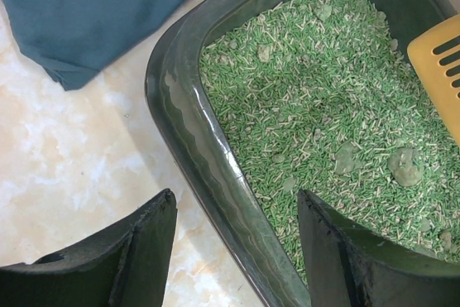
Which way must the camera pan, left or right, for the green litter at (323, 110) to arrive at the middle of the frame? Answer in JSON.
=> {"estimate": "right"}
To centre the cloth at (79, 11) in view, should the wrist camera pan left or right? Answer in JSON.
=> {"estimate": "left"}
